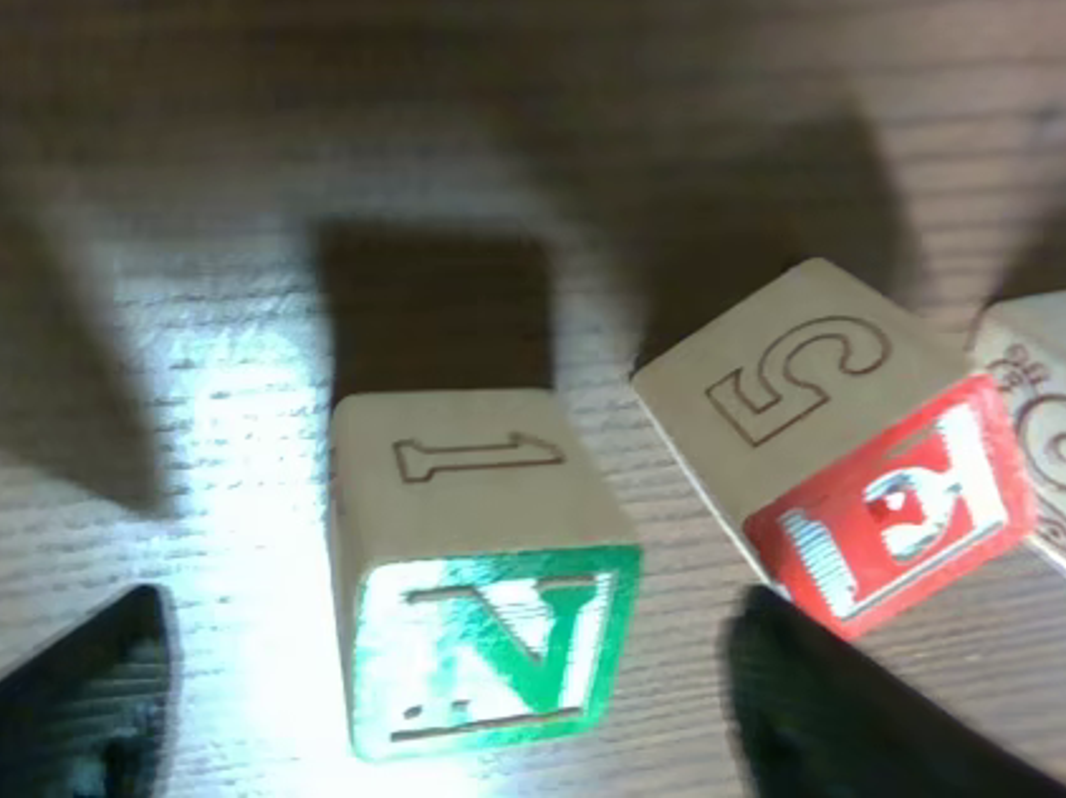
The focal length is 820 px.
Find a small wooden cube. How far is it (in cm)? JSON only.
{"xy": [483, 544], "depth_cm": 8.0}
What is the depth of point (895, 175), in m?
0.104
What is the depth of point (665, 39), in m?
0.089
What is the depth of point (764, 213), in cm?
10.2
